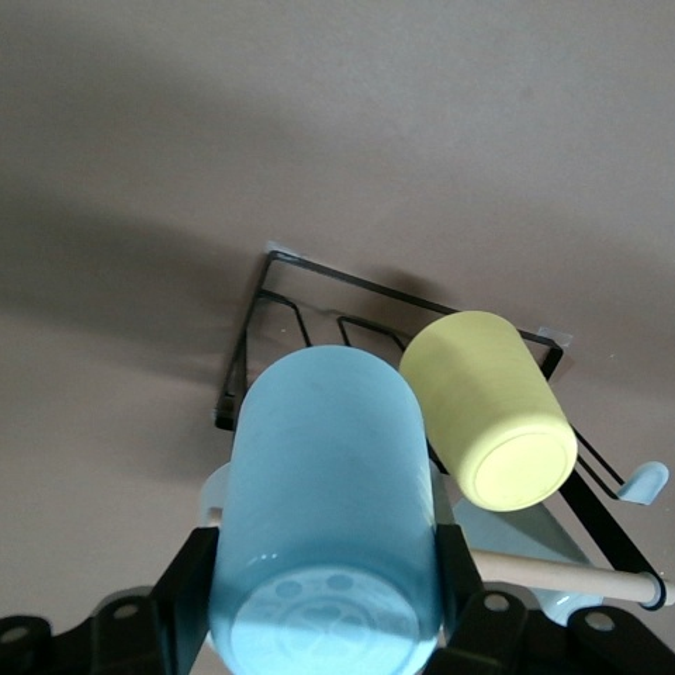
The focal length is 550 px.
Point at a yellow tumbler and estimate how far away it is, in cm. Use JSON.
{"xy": [501, 432], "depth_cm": 24.2}
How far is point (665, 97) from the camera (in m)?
0.35
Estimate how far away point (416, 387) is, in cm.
28.0
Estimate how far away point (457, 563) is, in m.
0.13
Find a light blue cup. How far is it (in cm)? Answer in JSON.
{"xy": [325, 587], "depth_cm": 12.1}
